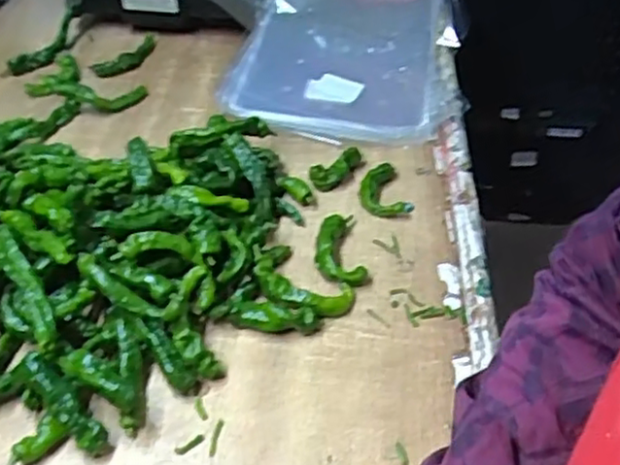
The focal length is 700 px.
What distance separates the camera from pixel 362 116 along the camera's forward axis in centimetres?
94.8

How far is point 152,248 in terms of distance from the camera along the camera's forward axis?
2.202 ft

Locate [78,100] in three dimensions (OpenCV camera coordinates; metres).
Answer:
(-0.325, -0.185, 0.984)

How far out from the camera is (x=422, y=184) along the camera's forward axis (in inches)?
33.11

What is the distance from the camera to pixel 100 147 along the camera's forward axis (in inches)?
36.66

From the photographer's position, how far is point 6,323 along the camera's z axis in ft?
2.185

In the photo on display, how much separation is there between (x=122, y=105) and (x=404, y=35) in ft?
1.447

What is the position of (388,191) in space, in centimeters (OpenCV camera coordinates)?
(9.2, -4.8, 82.7)

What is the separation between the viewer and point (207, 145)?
836 millimetres

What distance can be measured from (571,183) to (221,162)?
1.389 metres

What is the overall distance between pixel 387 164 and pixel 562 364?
49.8 centimetres

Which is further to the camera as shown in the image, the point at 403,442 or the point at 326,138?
the point at 326,138

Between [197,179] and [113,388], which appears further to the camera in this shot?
[197,179]

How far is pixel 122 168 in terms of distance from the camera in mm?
731

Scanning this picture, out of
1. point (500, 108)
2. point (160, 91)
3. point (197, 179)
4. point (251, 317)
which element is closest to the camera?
point (251, 317)

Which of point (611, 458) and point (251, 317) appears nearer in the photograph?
point (611, 458)

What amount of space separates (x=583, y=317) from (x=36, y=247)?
0.500 meters

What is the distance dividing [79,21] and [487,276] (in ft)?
2.797

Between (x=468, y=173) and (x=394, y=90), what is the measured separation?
239 millimetres

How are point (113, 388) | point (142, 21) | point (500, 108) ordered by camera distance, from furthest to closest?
point (500, 108) > point (142, 21) > point (113, 388)

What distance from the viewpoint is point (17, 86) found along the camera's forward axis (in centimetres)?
105.0

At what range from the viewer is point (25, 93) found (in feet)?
3.374

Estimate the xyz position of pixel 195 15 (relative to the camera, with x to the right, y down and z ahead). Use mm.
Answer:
(-184, -350, 1135)
